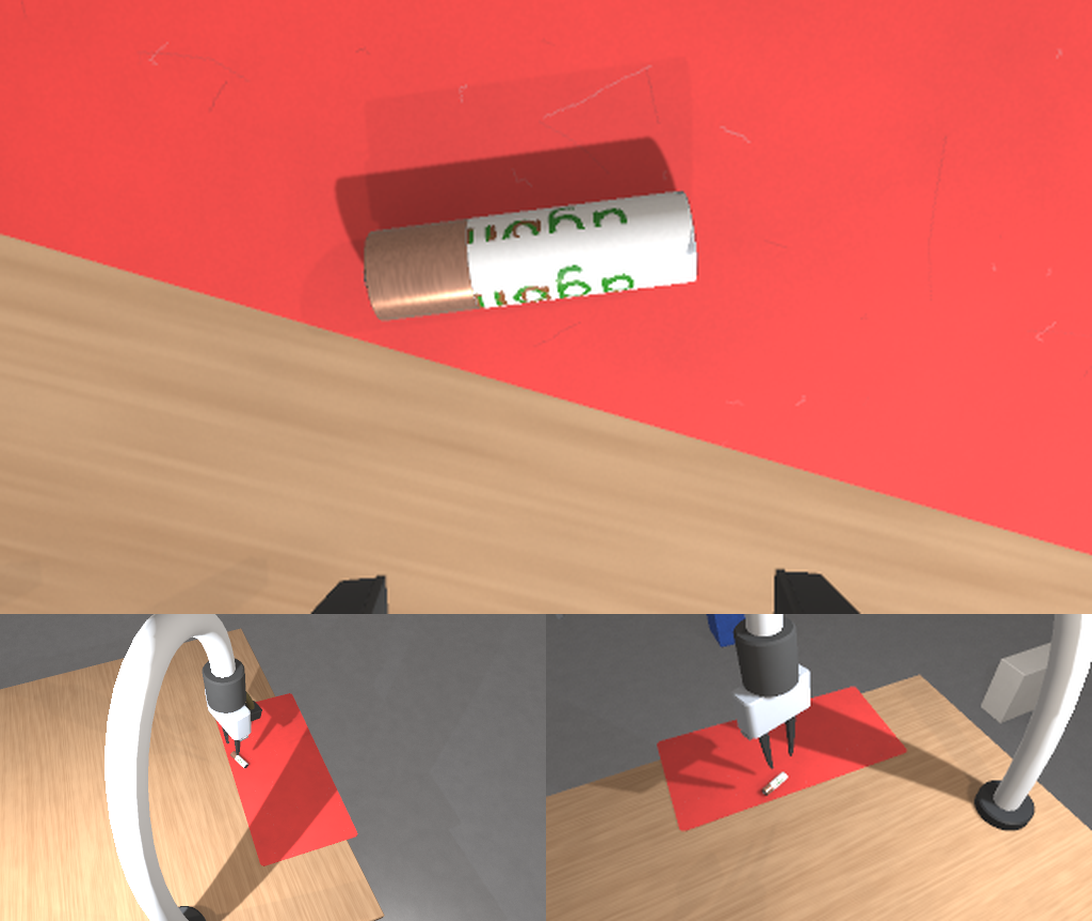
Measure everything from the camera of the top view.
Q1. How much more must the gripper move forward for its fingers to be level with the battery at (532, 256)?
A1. about 5.6 cm

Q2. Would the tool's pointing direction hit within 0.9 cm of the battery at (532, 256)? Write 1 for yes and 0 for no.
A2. 0

